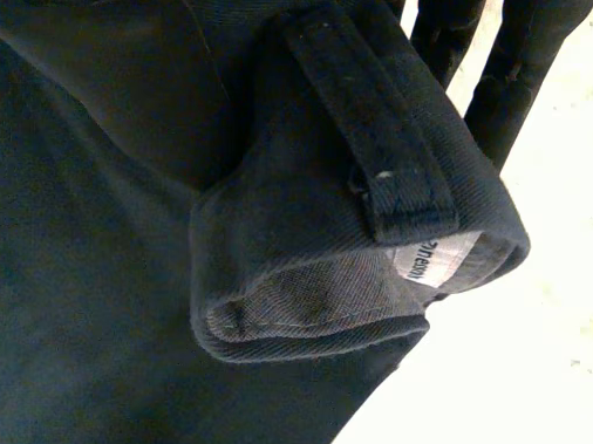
Compute the depth of pixel <556, 295> in camera coordinates. I need it in centimeters. Reply in plain English.
In camera coordinates, pixel <556, 295> has a depth of 58.5 cm.
Let me know the depth of pixel <543, 166>. I need it in centimeters. Reply in plain English.
Seen from the camera, pixel <543, 166> lies at a depth of 58.4 cm.
What's the distance from my viewpoint to pixel <559, 84>? I need it in centimeters. Reply in plain English.
Pixel <559, 84> sits 56.8 cm from the camera.
